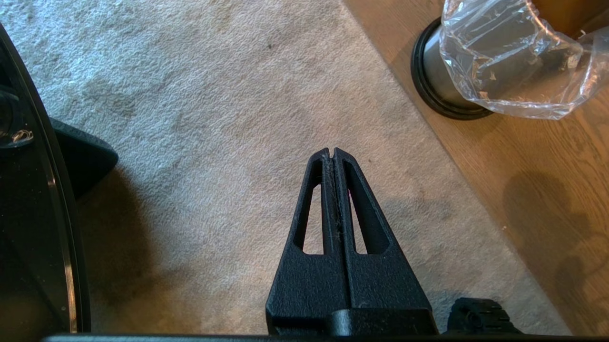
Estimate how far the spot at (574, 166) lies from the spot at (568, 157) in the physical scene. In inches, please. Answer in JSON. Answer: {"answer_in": 0.9}
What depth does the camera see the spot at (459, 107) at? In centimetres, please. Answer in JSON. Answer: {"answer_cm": 64.2}
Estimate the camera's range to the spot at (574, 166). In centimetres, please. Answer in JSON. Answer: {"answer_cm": 66.1}
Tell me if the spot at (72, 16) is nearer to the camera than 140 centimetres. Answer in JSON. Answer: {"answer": true}
